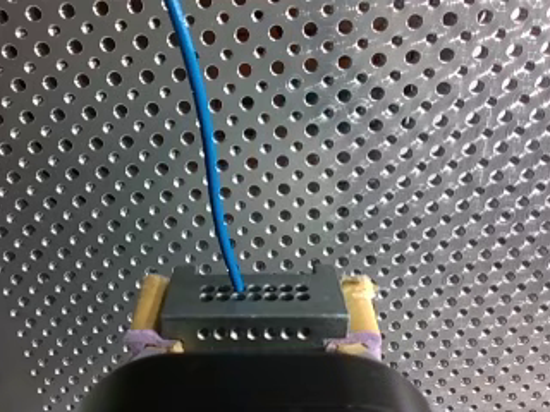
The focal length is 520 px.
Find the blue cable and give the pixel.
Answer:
(208, 146)

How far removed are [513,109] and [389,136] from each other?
0.075 meters

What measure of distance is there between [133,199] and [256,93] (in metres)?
0.113

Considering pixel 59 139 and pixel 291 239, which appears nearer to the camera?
pixel 59 139

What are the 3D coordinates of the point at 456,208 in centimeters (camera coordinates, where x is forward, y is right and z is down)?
(36.1, 12.3, 0.2)

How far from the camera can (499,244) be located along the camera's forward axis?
373mm

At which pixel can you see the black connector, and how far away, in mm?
(253, 311), 108 mm

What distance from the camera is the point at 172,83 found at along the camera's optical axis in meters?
0.316

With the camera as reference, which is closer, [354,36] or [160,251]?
[354,36]

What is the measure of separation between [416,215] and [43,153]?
0.836 feet

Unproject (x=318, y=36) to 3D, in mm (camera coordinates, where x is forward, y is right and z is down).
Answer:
(308, 25, -99)

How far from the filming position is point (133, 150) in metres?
0.337

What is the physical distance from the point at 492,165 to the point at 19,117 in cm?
30.6

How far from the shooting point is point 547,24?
31.0 centimetres

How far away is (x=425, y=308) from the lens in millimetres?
396

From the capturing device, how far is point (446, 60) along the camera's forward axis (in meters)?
0.318

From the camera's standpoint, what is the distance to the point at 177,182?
34.9 centimetres

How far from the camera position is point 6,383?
0.418 m

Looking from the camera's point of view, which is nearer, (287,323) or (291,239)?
(287,323)
